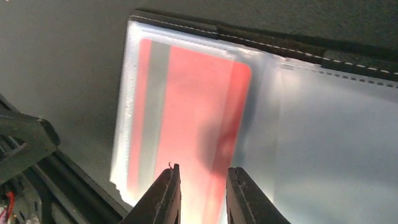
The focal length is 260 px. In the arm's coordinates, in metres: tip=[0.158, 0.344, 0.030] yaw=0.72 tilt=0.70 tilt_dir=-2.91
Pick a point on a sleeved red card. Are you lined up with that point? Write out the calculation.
Sleeved red card: at (192, 123)
Where the gripper would land if lowered straight down: (219, 171)
Error right in the image ≈ -0.012 m
Error up in the image ≈ 0.018 m
Image right, in the arm's axes = (cos(yaw), sin(yaw)) = (cos(0.72), sin(0.72)) = (0.752, 0.659)
Image up, in the arm's axes = (-sin(yaw), cos(yaw)) = (-0.659, 0.752)
Move = error right * image right + error up * image up = -0.012 * (0.752, 0.659) + 0.018 * (-0.659, 0.752) = (-0.021, 0.006) m
Target = tip + move = (0.158, 0.344) + (-0.021, 0.006) = (0.137, 0.350) m
Distance to move = sqrt((-0.021)^2 + 0.006^2) = 0.022 m
Lined up (within 0.02 m)? 0.022 >= 0.02, so no
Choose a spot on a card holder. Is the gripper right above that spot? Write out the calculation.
Card holder: at (345, 151)
Where the gripper would land if lowered straight down: (219, 171)
Error right in the image ≈ 0.043 m
Error up in the image ≈ 0.017 m
Image right, in the arm's axes = (cos(yaw), sin(yaw)) = (cos(0.72), sin(0.72)) = (0.752, 0.659)
Image up, in the arm's axes = (-sin(yaw), cos(yaw)) = (-0.659, 0.752)
Move = error right * image right + error up * image up = 0.043 * (0.752, 0.659) + 0.017 * (-0.659, 0.752) = (0.021, 0.041) m
Target = tip + move = (0.158, 0.344) + (0.021, 0.041) = (0.179, 0.385) m
Distance to move = sqrt(0.021^2 + 0.041^2) = 0.046 m
Lined up (within 0.02 m)? 0.046 >= 0.02, so no
